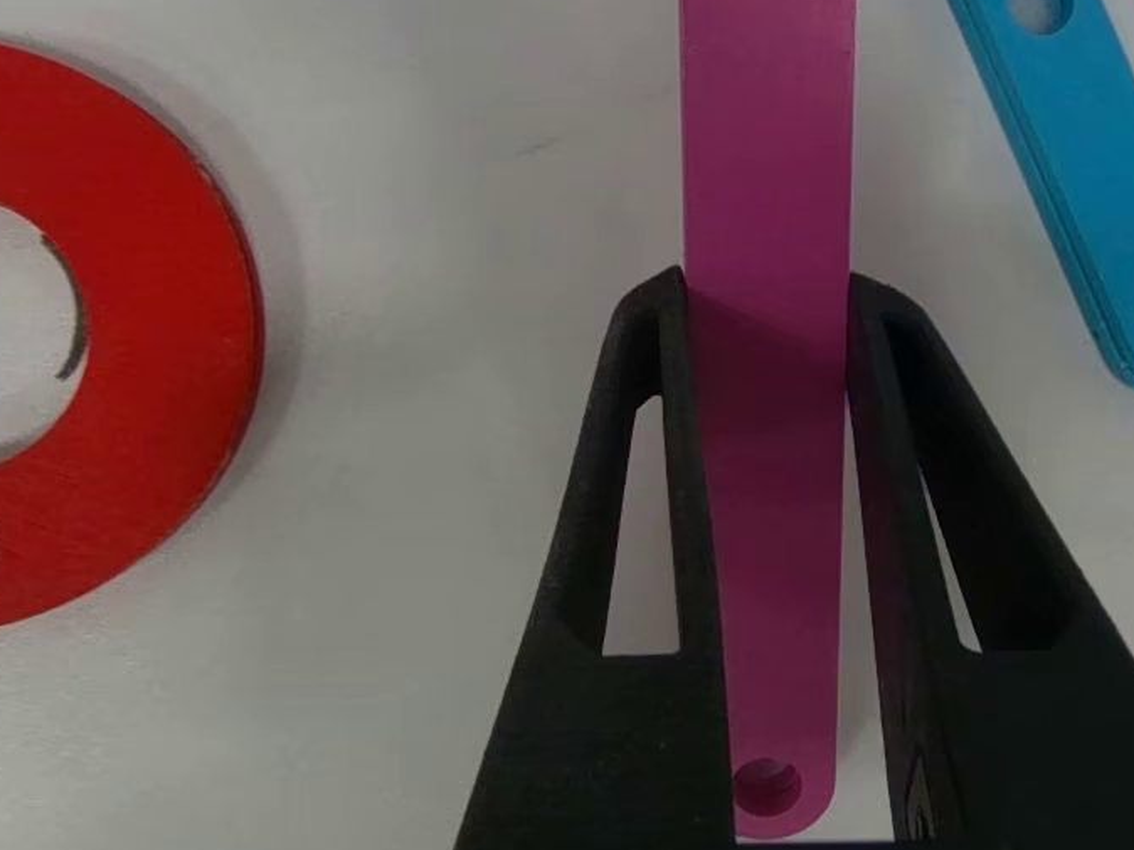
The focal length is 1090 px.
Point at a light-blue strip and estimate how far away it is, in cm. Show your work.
Position in the image: (1055, 96)
Edges: (987, 88), (1116, 32)
Span in pixels = sqrt((1116 - 987)^2 + (88 - 32)^2) = 141 px
Actual span: about 2.0 cm
Distance = focal length * actual span / span in pixels = 1090 * 2.0 / 141 = 15.5 cm
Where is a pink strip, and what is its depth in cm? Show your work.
Position in the image: (771, 96)
Edges: (690, 297), (847, 297)
Span in pixels = 847 - 690 = 157 px
Actual span: about 1.7 cm
Distance = focal length * actual span / span in pixels = 1090 * 1.7 / 157 = 11.8 cm
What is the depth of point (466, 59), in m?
0.14
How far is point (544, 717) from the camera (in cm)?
7.5
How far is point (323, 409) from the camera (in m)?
0.14
